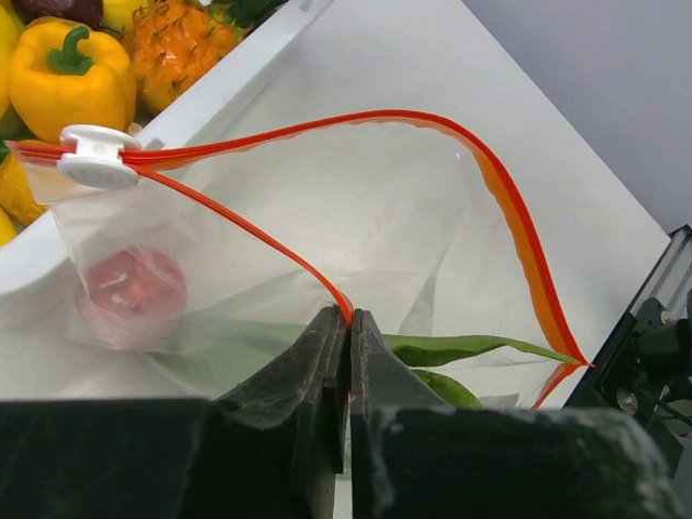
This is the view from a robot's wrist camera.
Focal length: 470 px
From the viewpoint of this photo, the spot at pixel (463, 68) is 0.675 meters away.
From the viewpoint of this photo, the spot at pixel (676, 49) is 0.625 meters away.
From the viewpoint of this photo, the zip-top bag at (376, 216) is 0.476 meters away.
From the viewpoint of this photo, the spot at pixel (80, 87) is 0.303 meters away.
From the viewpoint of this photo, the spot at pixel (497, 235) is 0.537 meters away.
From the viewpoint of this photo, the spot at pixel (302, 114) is 0.510 meters away.
